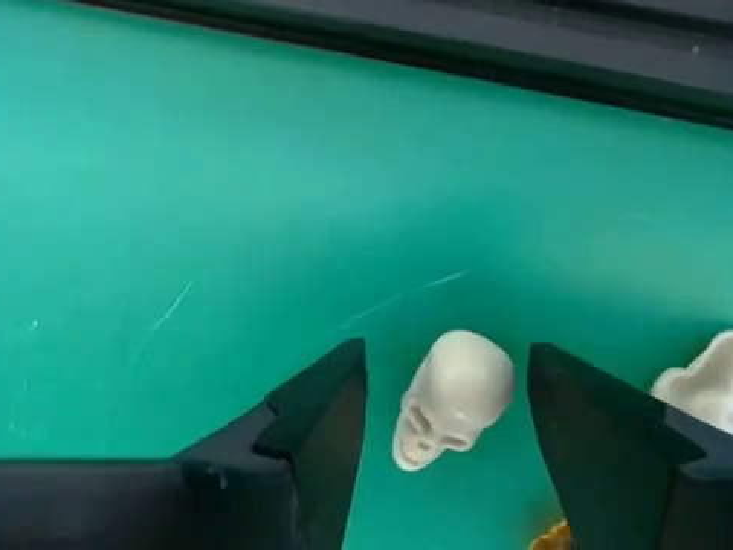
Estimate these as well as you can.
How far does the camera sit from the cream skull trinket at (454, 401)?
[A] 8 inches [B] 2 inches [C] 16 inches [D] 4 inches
[D]
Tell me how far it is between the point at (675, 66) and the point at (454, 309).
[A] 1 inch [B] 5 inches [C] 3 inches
[C]
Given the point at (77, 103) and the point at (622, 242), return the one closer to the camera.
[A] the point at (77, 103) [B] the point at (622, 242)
[B]
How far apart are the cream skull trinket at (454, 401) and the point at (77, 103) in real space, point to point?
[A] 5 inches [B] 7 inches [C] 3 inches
[A]
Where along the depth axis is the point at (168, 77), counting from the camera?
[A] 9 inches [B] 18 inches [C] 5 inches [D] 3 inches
[C]
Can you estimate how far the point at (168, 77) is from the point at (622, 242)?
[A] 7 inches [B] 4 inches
[B]
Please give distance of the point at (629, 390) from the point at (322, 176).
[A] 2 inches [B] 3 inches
[B]
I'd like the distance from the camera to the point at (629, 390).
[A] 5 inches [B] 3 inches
[B]
